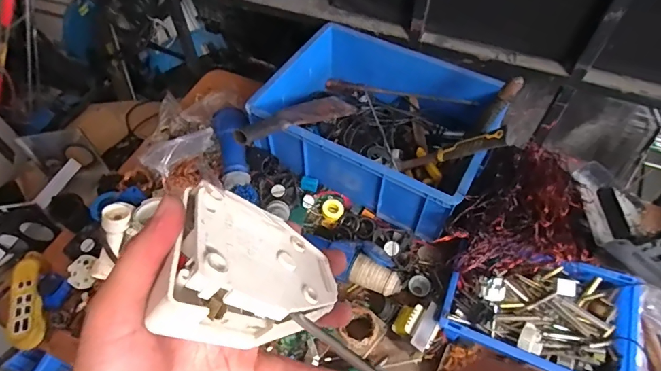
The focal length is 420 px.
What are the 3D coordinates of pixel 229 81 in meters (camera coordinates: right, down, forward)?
(-0.283, -0.290, 1.175)

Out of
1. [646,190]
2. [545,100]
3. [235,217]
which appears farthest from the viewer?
[646,190]

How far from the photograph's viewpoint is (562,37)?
3.053 feet

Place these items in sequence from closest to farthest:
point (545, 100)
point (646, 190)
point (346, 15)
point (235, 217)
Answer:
1. point (235, 217)
2. point (346, 15)
3. point (545, 100)
4. point (646, 190)

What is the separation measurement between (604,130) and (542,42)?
478mm

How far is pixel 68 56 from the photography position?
198.4 centimetres

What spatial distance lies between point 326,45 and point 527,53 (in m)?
0.477

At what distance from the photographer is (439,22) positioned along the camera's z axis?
1.001m

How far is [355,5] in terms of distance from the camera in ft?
3.549

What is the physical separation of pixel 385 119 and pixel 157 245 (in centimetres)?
87.9

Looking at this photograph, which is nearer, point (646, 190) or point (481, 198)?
point (481, 198)

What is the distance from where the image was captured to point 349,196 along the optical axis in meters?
0.945

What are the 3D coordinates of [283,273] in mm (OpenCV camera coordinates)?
(-23, 44, 209)

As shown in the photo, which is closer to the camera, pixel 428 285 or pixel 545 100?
pixel 428 285

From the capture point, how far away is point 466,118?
3.241ft

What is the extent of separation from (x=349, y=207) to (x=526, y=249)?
1.190ft

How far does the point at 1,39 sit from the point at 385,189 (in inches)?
58.25

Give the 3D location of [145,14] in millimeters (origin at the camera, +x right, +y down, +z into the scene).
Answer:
(-715, -662, 1625)

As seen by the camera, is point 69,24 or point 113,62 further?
point 69,24

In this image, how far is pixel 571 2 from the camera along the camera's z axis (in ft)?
2.920

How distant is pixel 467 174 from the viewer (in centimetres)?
78.5

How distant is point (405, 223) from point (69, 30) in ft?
6.179

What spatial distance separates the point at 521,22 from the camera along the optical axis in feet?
3.129
